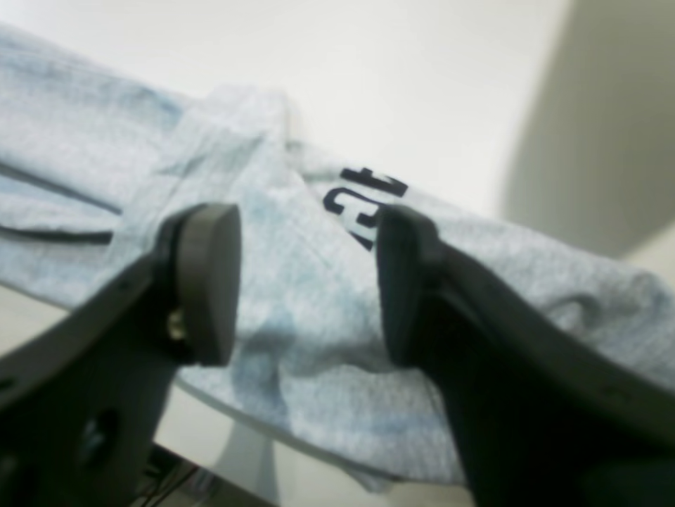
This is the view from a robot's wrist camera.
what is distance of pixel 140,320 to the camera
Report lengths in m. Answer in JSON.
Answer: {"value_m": 0.074}
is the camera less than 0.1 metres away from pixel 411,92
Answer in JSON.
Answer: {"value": false}
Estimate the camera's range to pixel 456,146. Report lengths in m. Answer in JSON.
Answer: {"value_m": 0.216}
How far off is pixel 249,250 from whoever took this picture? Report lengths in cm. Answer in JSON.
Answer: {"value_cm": 19.1}
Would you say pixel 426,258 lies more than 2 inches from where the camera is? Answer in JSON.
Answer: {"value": true}
